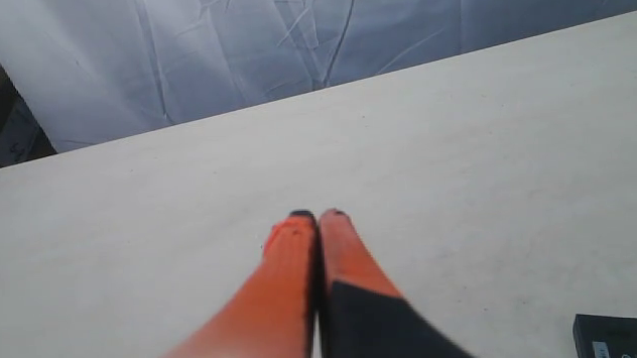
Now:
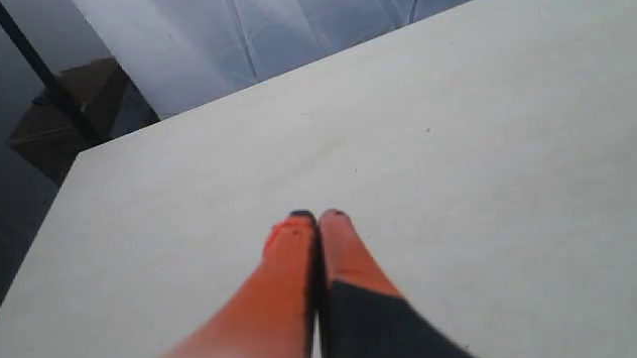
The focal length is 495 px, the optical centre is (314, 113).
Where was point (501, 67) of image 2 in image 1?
[407, 151]
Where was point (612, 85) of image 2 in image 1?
[499, 188]
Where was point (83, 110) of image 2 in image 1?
out of view
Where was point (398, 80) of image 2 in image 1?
[312, 148]
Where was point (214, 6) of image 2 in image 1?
[129, 37]
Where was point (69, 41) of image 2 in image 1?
out of view
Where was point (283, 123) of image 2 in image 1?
[193, 179]
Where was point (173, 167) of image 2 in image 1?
[65, 216]
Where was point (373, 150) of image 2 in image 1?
hidden
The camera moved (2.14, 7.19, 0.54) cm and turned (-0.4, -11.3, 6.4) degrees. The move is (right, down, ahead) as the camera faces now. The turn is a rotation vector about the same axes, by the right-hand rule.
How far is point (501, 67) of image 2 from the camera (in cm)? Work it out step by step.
Same point in image 1: (407, 151)
Lens distortion: small
Corrected for the turn = (407, 151) rotated by (0.4, 11.3, -6.4) degrees = (517, 133)
Shift in y = 133 - 67 = 66 px
Pixels from centre = 133 - 113 = 20 px
Depth = (focal length · move down - pixels from centre · move ahead) / shift = (495 · 7.19 - 20 · 0.54) / 66 = (3559.05 - 10.8) / 66 = 3548.25 / 66 = 53.8 cm
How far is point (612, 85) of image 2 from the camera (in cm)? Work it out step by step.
Same point in image 1: (499, 188)
Lens distortion: small
Corrected for the turn = (499, 188) rotated by (0.4, 11.3, -6.4) degrees = (629, 163)
Shift in y = 163 - 85 = 78 px
Pixels from centre = 163 - 113 = 50 px
Depth = (focal length · move down - pixels from centre · move ahead) / shift = (495 · 7.19 - 50 · 0.54) / 78 = (3559.05 - 27) / 78 = 3532.05 / 78 = 45.3 cm
